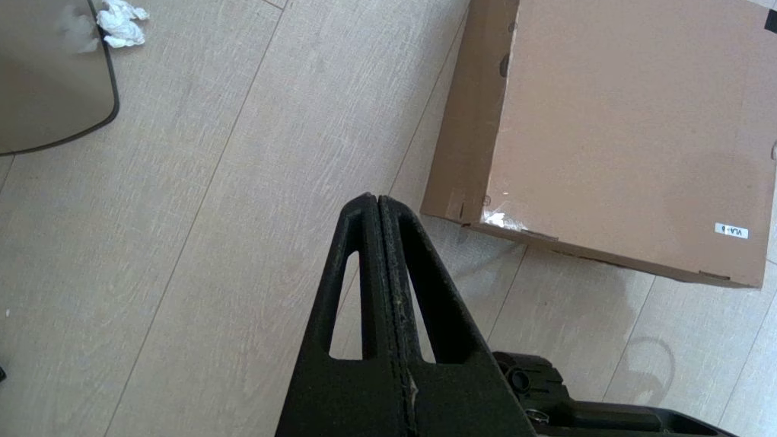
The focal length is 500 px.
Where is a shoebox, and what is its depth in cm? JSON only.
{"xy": [622, 113], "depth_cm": 52.6}
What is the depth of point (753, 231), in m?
0.556
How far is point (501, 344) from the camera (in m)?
0.698
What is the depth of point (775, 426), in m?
0.800
